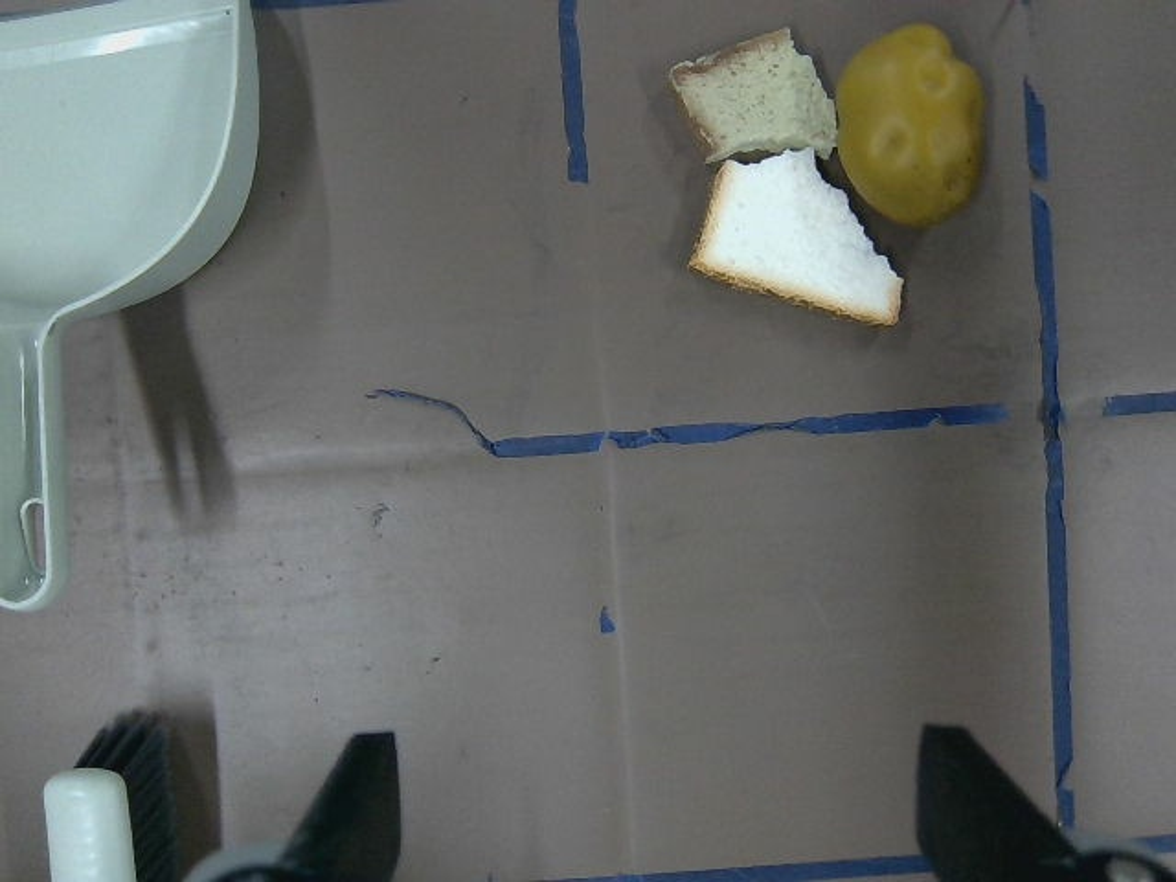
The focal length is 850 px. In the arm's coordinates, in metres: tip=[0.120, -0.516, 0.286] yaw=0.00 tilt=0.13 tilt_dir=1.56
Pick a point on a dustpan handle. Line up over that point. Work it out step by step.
Dustpan handle: pixel (30, 357)
Going straight down, the gripper lands at: (617, 560)
Error right in the picture ≈ -0.261 m
Error up in the picture ≈ 0.104 m
Picture right, in the arm's axes = (cos(yaw), sin(yaw)) = (cos(0.00), sin(0.00)) = (1.000, 0.000)
Picture up, in the arm's axes = (-sin(yaw), cos(yaw)) = (0.000, 1.000)
Move = error right × picture right + error up × picture up = -0.261 × (1.000, 0.000) + 0.104 × (0.000, 1.000) = (-0.261, 0.104) m
Target = tip + move = (0.120, -0.516) + (-0.261, 0.104) = (-0.141, -0.412) m
Length of the move = √((-0.261)² + 0.104²) = 0.281 m
Lined up before moving (within 0.02 m)? 0.281 ≥ 0.02, so no
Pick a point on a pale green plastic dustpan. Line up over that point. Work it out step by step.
Pale green plastic dustpan: pixel (129, 96)
Going straight down, the gripper lands at: (617, 560)
Error right in the picture ≈ -0.245 m
Error up in the picture ≈ 0.244 m
Picture right, in the arm's axes = (cos(yaw), sin(yaw)) = (cos(0.00), sin(0.00)) = (1.000, 0.000)
Picture up, in the arm's axes = (-sin(yaw), cos(yaw)) = (0.000, 1.000)
Move = error right × picture right + error up × picture up = -0.245 × (1.000, 0.000) + 0.244 × (0.000, 1.000) = (-0.245, 0.244) m
Target = tip + move = (0.120, -0.516) + (-0.245, 0.244) = (-0.125, -0.272) m
Length of the move = √((-0.245)² + 0.244²) = 0.346 m
Lined up before moving (within 0.02 m)? 0.346 ≥ 0.02, so no
